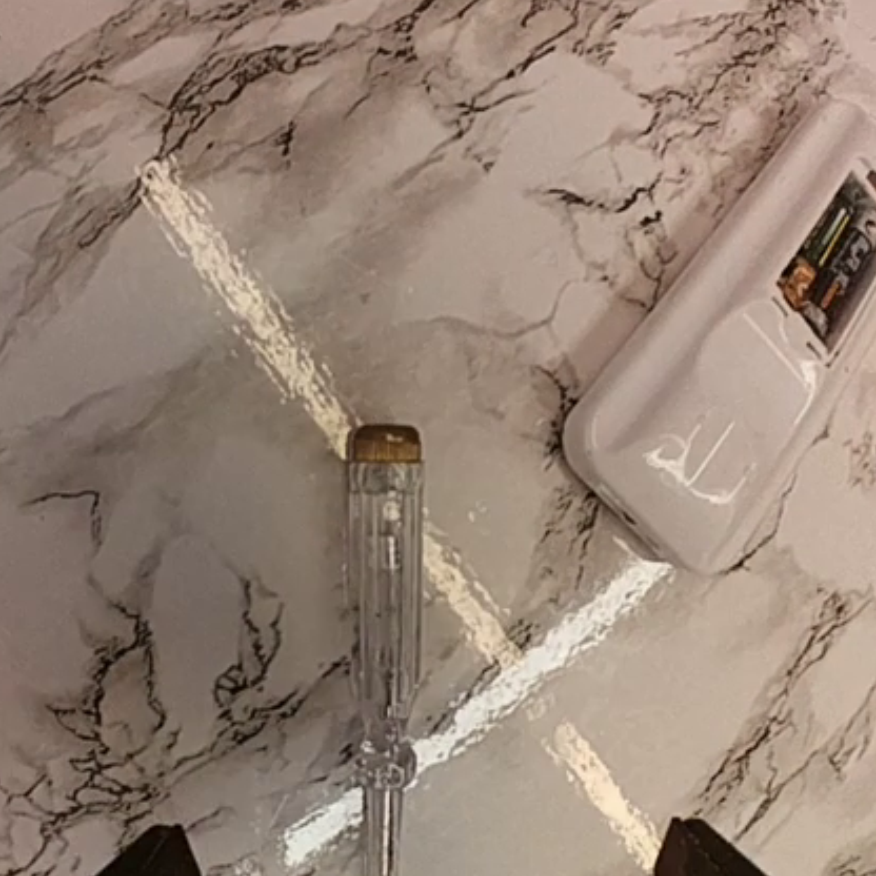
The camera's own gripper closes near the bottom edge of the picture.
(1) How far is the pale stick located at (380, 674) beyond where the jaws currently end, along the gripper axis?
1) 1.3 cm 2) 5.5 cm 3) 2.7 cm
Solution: 2) 5.5 cm
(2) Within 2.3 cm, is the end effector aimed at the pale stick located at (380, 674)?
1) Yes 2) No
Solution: 1) Yes
